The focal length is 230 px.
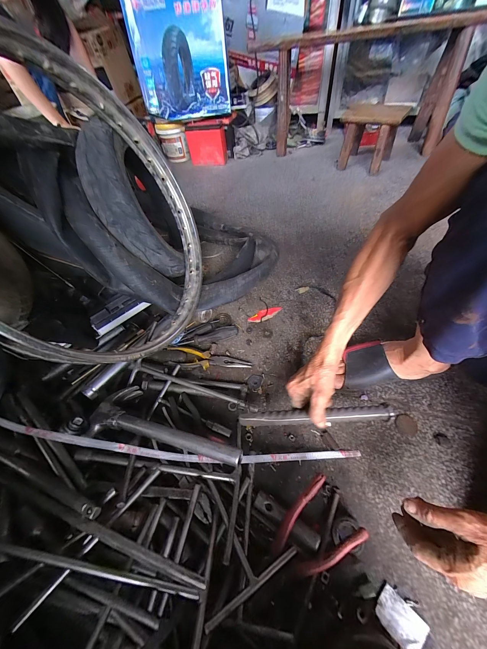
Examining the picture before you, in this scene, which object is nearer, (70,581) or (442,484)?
(70,581)

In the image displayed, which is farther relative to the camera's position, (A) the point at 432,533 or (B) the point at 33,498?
(B) the point at 33,498

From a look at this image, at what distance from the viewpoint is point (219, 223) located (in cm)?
85.3

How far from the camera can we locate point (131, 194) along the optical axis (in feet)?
1.56

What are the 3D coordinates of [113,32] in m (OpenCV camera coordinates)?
(-0.622, -1.397, 1.118)

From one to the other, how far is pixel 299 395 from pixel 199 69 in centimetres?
153.3

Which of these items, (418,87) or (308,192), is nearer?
(308,192)

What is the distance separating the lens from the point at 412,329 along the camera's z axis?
1.833ft

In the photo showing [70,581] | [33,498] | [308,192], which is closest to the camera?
[70,581]

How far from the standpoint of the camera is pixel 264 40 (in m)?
1.45

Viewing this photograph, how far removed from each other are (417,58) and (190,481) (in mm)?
2575

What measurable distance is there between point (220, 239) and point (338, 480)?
2.346 ft

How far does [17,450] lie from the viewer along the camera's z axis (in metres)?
0.37

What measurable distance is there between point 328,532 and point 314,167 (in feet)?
4.73

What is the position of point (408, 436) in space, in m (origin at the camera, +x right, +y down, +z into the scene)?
(0.293, 0.199, 0.415)

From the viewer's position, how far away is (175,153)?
4.571 ft

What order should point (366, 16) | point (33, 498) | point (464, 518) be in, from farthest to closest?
point (366, 16) > point (33, 498) > point (464, 518)

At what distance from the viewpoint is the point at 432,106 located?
1.20m

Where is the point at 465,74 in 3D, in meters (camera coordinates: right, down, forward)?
(1.067, -1.203, 1.125)

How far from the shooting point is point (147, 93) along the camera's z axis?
1165mm

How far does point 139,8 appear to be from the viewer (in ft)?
3.36

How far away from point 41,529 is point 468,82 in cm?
215.7

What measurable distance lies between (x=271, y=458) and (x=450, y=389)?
378 millimetres
